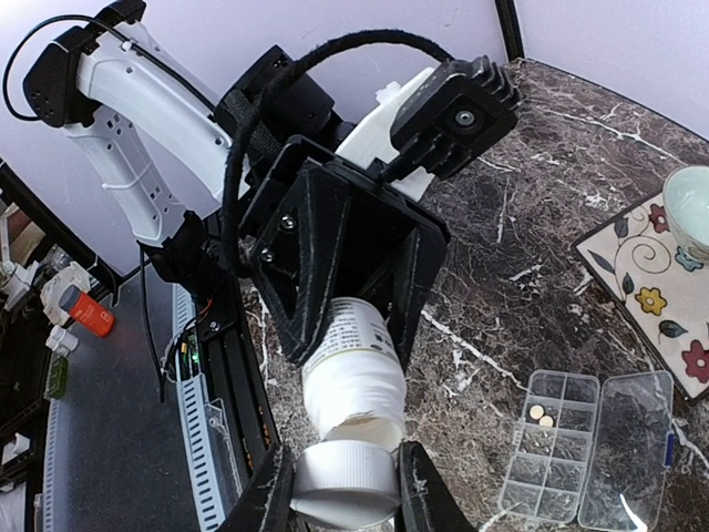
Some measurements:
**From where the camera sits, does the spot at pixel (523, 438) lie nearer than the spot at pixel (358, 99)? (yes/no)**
Yes

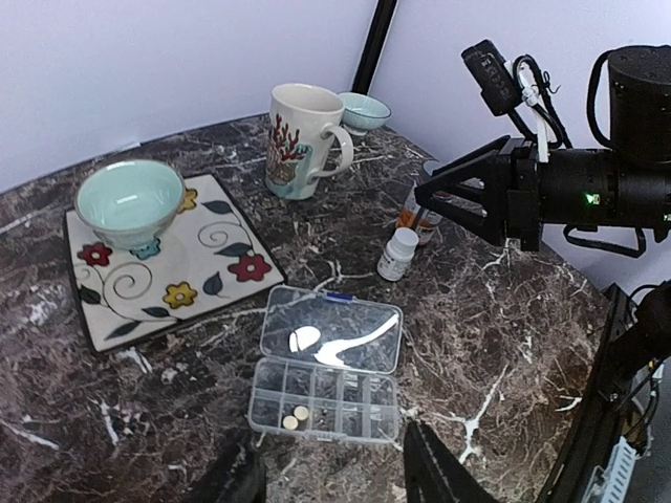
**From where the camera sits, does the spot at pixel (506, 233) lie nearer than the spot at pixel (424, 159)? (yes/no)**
Yes

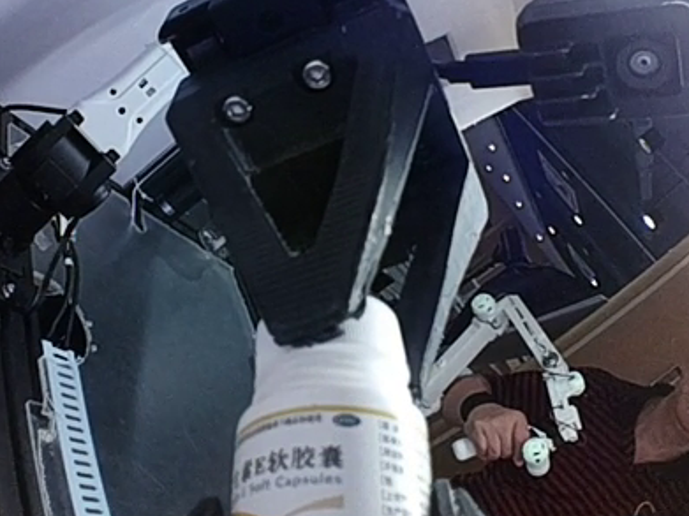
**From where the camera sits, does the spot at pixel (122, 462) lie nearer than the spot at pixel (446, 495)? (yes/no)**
No

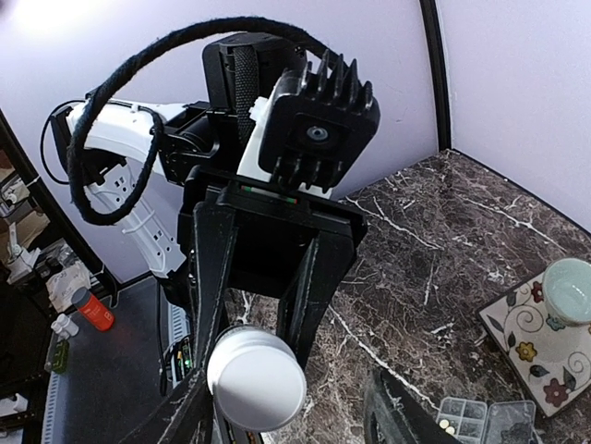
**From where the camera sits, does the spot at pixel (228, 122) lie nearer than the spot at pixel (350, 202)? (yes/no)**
Yes

